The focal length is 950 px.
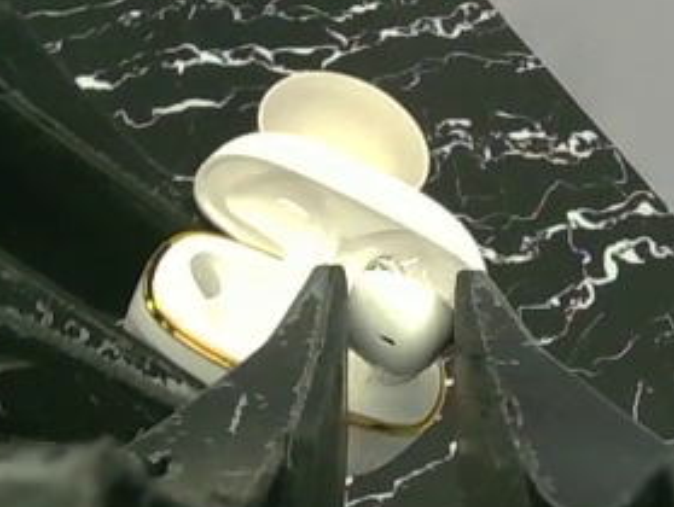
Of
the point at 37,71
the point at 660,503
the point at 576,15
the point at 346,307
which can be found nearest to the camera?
the point at 660,503

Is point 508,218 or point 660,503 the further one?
point 508,218

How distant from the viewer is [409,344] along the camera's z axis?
0.151 m

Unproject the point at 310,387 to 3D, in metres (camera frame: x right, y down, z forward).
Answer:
(-0.003, 0.014, 0.100)

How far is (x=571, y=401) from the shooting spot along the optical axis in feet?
0.297

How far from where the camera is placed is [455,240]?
0.159 m

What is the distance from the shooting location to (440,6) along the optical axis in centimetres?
83.6

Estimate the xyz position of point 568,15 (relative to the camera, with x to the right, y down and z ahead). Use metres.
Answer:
(0.202, -0.207, 0.797)

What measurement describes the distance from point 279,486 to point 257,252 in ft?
0.268

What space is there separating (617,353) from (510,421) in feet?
1.970

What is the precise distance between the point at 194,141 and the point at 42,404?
1.630 ft

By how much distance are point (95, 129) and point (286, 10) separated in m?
0.613

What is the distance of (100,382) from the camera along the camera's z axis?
151 millimetres

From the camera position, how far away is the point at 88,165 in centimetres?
16.5

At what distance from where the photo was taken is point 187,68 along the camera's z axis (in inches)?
26.72

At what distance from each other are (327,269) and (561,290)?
0.553m

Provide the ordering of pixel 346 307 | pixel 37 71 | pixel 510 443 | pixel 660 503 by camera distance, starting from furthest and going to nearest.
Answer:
pixel 37 71
pixel 346 307
pixel 510 443
pixel 660 503

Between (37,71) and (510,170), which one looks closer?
(37,71)

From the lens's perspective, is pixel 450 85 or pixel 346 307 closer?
pixel 346 307

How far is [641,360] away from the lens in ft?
2.164

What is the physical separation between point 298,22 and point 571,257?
0.932 feet

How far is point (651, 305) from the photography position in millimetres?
698

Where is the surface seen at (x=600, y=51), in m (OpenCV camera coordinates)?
(0.225, -0.172, 0.783)
